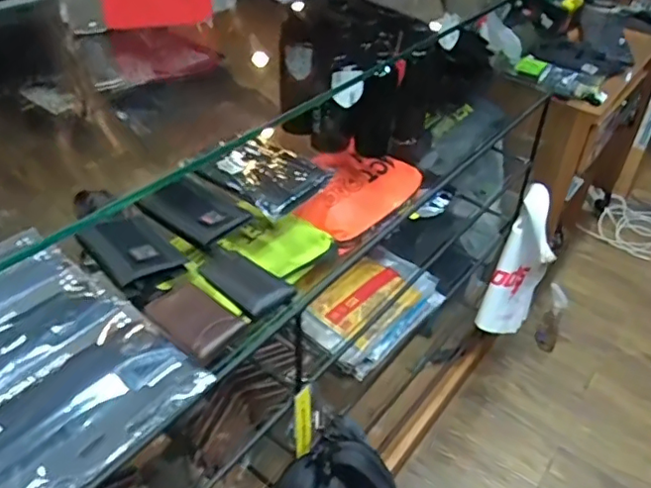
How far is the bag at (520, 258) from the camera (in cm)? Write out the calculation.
Opposite edges: (548, 189), (489, 334)
Real size ≈ 39.4 cm
Size in pixels = √((548 - 489)² + (334 - 189)²) = 157 px
Focal length ≈ 590 px
Depth = focal length · real size / size in pixels = 590 · 39.4 / 157 = 148.1 cm
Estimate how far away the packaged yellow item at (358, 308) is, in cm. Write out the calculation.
Opposite edges: (325, 352), (416, 266)
Real size ≈ 23.5 cm
Size in pixels = √((416 - 325)² + (352 - 266)²) = 125 px
Depth = focal length · real size / size in pixels = 590 · 23.5 / 125 = 110.9 cm
